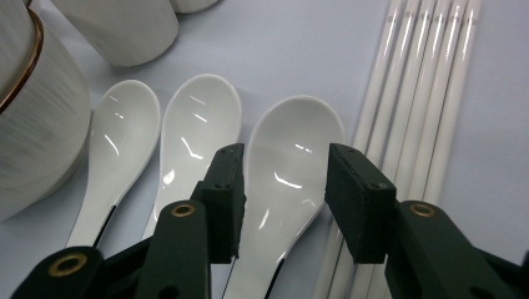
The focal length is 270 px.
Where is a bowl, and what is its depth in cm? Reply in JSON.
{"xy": [45, 105], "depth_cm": 10.8}
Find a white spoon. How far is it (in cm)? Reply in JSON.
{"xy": [202, 118], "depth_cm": 14.1}
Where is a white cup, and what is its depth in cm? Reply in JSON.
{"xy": [127, 28], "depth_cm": 16.4}
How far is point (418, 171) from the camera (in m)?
0.119
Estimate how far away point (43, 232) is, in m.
0.140
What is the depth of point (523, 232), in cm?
10.3
